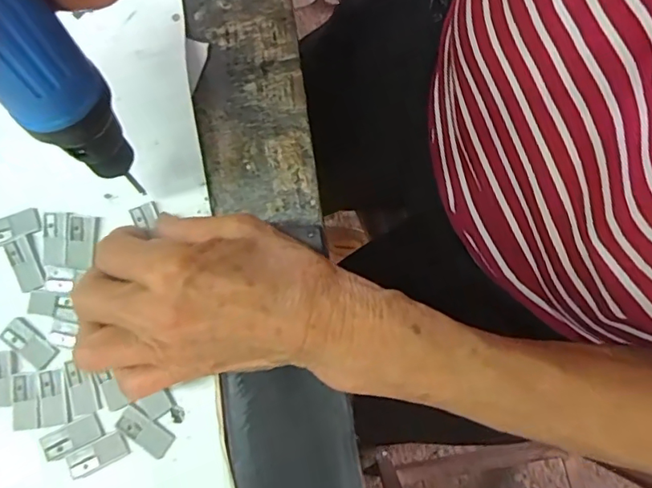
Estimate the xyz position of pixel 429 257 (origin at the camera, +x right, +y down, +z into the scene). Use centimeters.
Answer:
(8.7, 1.1, 44.0)

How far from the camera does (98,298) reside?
22.0 centimetres

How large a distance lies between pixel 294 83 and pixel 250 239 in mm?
109

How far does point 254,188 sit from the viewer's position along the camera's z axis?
0.277m

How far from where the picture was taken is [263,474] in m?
0.238

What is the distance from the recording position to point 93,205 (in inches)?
10.71

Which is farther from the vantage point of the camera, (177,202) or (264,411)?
(177,202)

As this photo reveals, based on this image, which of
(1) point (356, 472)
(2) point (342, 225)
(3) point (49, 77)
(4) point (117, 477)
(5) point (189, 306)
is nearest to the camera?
(3) point (49, 77)

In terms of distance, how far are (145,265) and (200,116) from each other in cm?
11.1

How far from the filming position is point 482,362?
0.696 feet

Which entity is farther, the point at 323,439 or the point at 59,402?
the point at 59,402

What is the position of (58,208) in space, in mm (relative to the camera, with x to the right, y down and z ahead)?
(-140, -19, 273)

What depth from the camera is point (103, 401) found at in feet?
0.850

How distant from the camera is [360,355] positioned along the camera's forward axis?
216 mm

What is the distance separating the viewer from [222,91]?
287mm

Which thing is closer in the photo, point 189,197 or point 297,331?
point 297,331

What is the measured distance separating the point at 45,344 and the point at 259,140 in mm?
151

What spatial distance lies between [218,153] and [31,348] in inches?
5.39

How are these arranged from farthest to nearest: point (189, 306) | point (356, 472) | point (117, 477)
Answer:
point (117, 477) → point (356, 472) → point (189, 306)

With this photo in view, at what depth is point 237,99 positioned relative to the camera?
286 millimetres

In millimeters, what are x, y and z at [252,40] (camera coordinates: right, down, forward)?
(-41, -113, 292)

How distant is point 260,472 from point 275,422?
2.3cm

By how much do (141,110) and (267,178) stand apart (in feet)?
0.250
